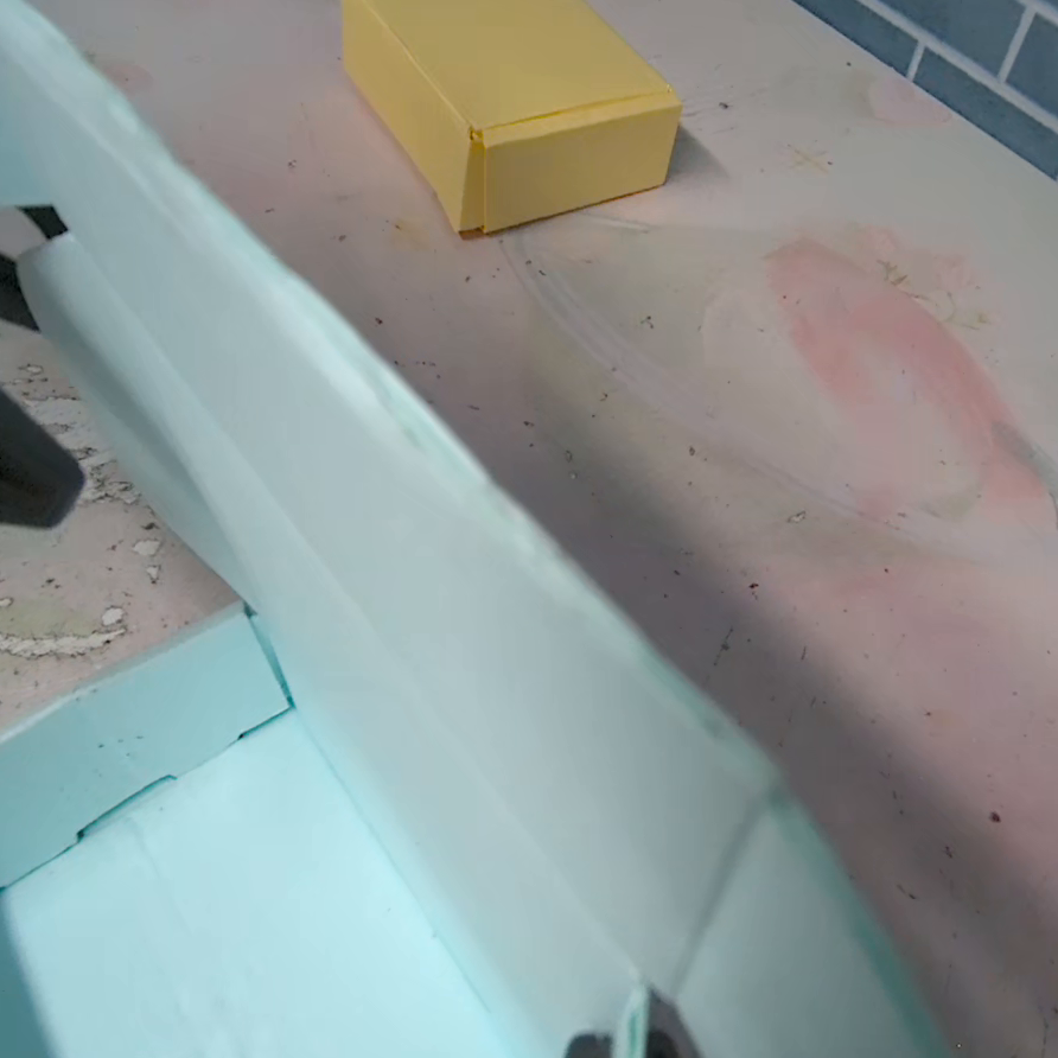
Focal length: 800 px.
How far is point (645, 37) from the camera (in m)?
0.489
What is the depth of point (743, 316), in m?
0.361
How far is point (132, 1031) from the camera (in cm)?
19.4
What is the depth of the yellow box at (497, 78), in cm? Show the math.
Real size ≈ 12.4 cm
Edge pixels: (377, 111), (625, 43)
Apparent size = √((625 − 377)² + (111 − 43)²) = 257 px
Depth = focal length × real size ÷ apparent size = 800 × 12.4 ÷ 257 = 38.6 cm
